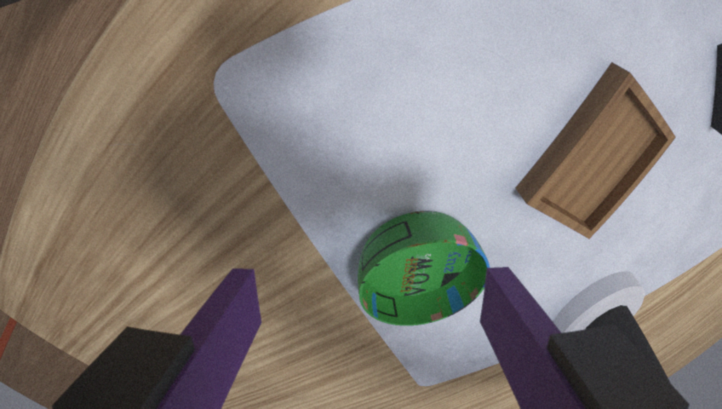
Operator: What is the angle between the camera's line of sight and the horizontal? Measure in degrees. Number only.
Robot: 51
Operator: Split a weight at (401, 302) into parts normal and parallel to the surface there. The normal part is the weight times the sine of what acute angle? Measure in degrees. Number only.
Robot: 11
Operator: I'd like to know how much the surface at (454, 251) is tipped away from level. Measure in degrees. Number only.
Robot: 0
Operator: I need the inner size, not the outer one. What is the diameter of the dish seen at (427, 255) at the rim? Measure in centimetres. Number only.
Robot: 6
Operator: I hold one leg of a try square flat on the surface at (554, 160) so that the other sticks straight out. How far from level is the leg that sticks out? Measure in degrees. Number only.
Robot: 0
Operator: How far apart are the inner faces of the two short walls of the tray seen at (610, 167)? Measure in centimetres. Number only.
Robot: 7
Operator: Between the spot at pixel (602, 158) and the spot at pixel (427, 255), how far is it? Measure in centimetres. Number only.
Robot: 11
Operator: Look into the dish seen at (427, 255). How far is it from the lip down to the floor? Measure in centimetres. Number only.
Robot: 2
